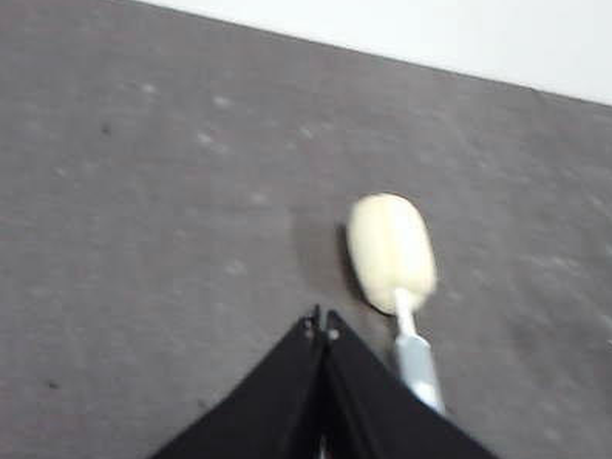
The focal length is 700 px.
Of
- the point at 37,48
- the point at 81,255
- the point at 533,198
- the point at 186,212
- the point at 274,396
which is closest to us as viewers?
the point at 274,396

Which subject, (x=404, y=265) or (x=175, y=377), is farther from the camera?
(x=404, y=265)

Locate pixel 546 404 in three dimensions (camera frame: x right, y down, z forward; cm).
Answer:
(14.8, 10.7, 43.6)

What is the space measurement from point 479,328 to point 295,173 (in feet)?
0.616

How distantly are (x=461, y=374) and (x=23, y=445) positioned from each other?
248 millimetres

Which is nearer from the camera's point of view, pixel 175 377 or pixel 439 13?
pixel 175 377

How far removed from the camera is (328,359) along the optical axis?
111 millimetres

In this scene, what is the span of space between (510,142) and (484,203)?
14.5 cm

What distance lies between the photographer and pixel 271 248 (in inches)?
18.81

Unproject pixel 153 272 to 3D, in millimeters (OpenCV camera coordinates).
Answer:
(-91, 26, 425)

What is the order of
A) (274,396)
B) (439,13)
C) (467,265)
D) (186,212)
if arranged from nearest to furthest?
1. (274,396)
2. (186,212)
3. (467,265)
4. (439,13)

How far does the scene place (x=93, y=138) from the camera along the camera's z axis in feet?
1.695

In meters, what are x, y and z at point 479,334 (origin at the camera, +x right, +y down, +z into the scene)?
(0.116, 0.070, 0.470)

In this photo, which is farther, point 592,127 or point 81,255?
point 592,127

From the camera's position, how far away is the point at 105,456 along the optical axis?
32.4 cm

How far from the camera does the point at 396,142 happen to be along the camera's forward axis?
2.140ft

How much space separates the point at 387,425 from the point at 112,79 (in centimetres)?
55.2

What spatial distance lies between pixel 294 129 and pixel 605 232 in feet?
0.975

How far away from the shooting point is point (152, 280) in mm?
420

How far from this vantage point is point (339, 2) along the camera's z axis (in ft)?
2.527

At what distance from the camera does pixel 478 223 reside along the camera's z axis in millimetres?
584

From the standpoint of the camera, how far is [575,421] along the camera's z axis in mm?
432

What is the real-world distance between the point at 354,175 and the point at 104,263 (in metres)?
0.239
